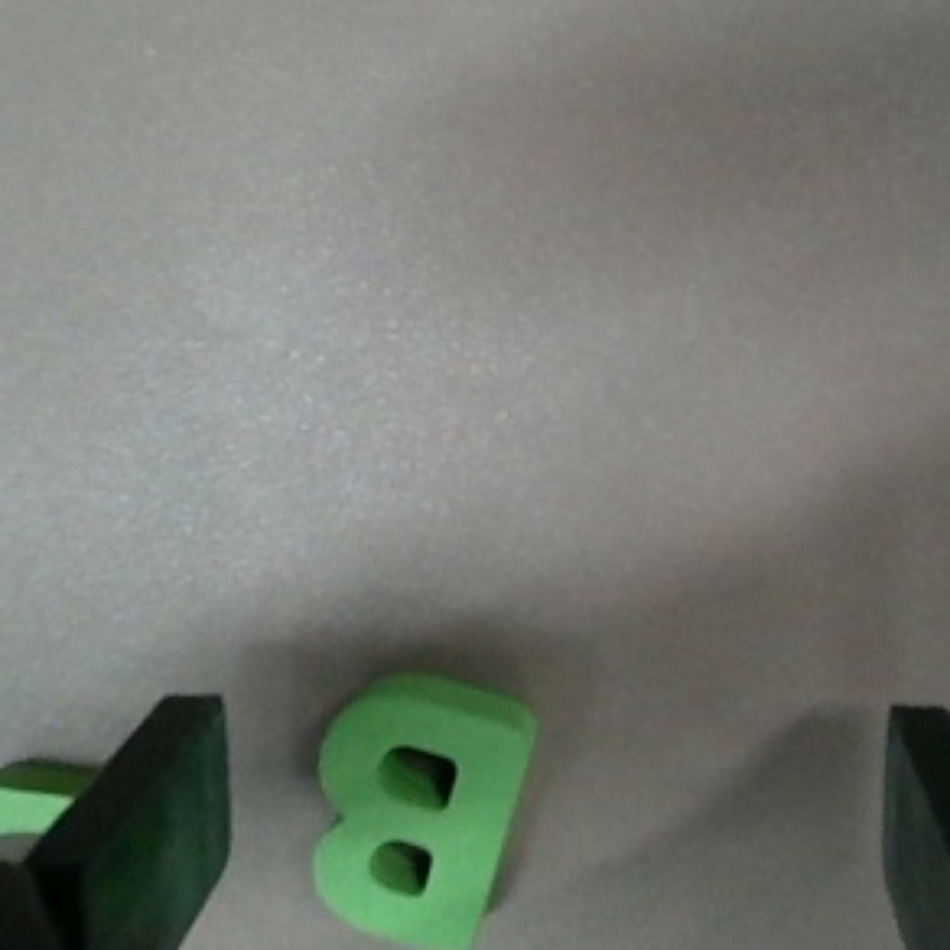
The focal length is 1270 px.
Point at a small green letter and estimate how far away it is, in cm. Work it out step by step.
Position in the image: (424, 756)
Edges: (374, 932), (445, 682)
Size in pixels = √((445 - 374)² + (932 - 682)²) = 260 px
Physical size ≈ 3.2 cm
Depth = focal length × physical size / size in pixels = 1270 × 3.2 / 260 = 15.6 cm
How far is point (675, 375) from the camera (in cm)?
15.8
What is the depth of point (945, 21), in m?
0.15
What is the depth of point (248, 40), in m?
0.16
